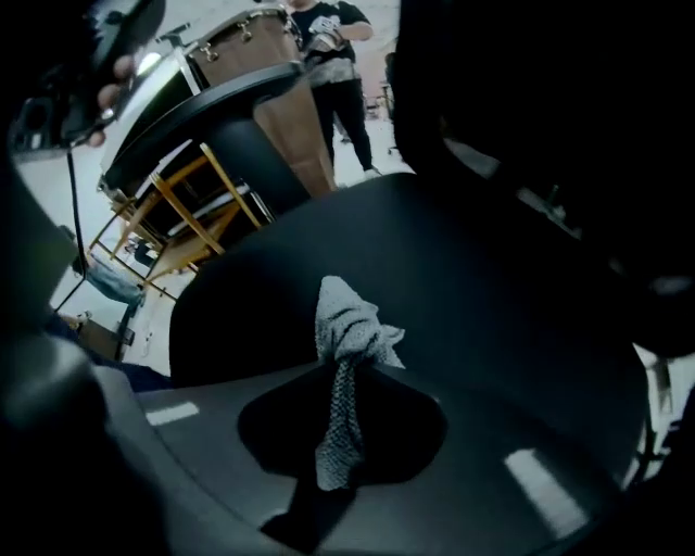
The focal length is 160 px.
- Is it pixel (367,205) or pixel (370,160) that's closer to the camera?
- pixel (367,205)
- Pixel (279,138) further away than pixel (264,175)?
- yes
- How far off is pixel (272,181) from whoever took this picture?
- 19.2 centimeters
- Can you tell how far pixel (254,165) is from the camera?
- 16.7 centimeters
- Distance of pixel (249,148) from camera < 9 centimeters?
- no
- How far do you reckon pixel (370,160) is from pixel (367,205)?
- 127.7 centimeters
- Quick check: how far is pixel (272,181) from pixel (279,138)?
- 48.1 centimeters
- Using depth, how far is pixel (264,175) from pixel (254,165)?
- 1.8 centimeters
